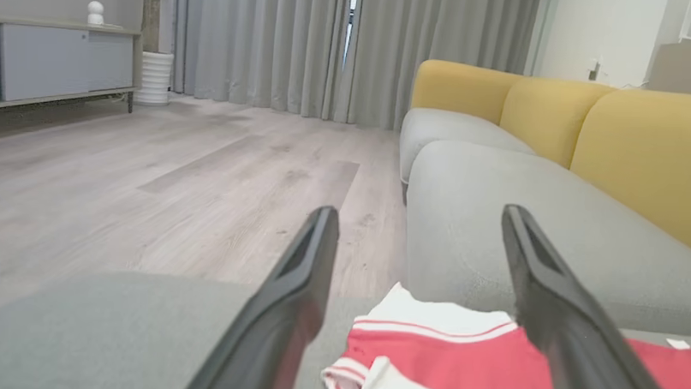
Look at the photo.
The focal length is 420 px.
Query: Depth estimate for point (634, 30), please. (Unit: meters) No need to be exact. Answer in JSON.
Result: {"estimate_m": 1.71}
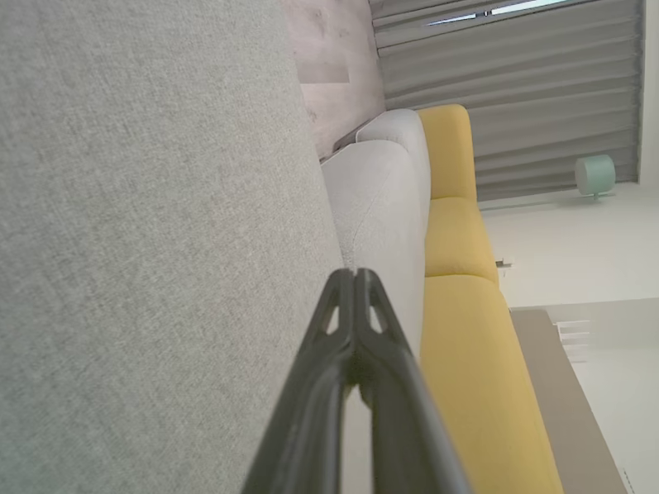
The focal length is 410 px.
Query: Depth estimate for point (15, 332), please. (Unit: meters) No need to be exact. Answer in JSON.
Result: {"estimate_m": 0.11}
